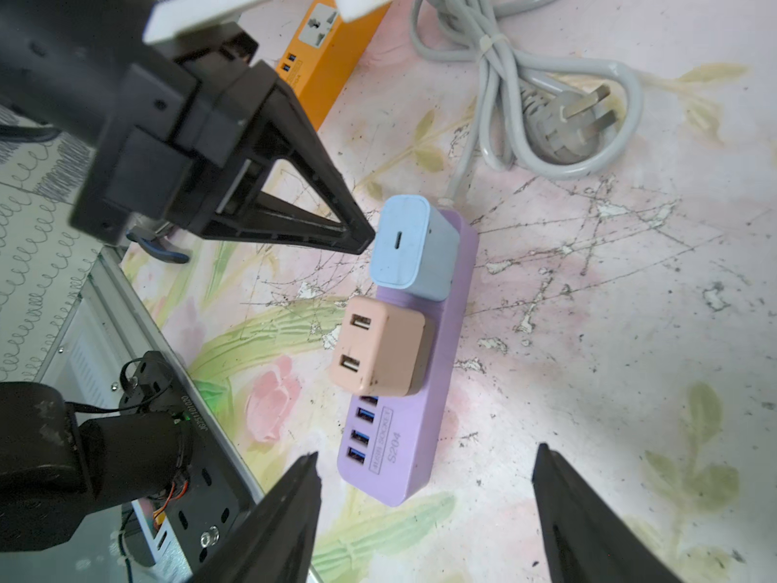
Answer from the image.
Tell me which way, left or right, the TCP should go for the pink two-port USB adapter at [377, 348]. left
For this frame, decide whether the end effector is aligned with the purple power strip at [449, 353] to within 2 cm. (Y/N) N
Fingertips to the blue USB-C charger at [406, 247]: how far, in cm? 8.8 cm
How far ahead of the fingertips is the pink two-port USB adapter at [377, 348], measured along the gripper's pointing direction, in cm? 5.6 cm
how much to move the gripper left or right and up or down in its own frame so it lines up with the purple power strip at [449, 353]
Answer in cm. right 1.4 cm; down 3.6 cm
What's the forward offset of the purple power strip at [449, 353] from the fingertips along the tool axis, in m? 0.099 m
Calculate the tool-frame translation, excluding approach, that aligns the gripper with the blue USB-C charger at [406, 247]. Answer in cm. left 0.9 cm; up 3.5 cm
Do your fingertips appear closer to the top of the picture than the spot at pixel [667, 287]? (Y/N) N
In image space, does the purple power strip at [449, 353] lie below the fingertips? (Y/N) N
